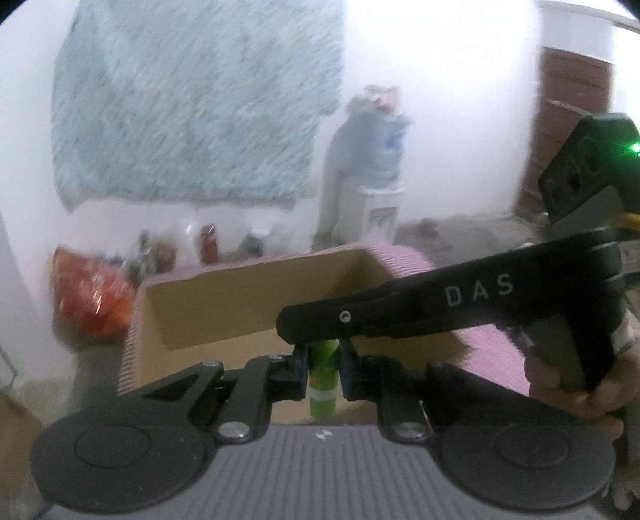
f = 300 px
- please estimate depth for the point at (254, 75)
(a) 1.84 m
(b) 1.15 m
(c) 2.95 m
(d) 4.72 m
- (b) 1.15 m
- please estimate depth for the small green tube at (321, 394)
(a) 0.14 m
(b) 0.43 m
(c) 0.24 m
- (a) 0.14 m
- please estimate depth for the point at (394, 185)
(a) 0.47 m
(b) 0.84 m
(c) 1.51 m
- (c) 1.51 m
